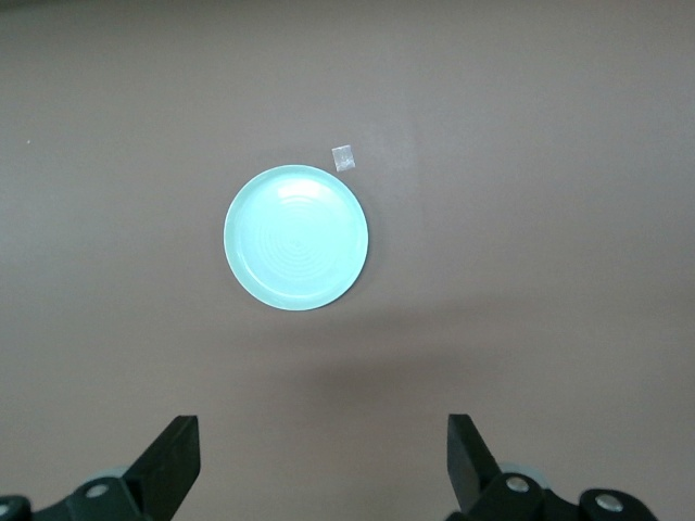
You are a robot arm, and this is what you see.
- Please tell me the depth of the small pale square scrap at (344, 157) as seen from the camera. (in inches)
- 21.0 in
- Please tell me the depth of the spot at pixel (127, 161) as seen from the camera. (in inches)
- 21.6 in
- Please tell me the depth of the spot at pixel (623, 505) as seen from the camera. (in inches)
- 3.6 in
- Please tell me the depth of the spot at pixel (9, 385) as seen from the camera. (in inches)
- 23.3 in
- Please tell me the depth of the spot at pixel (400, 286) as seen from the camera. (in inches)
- 21.6 in
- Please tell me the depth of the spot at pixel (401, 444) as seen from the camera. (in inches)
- 22.5 in
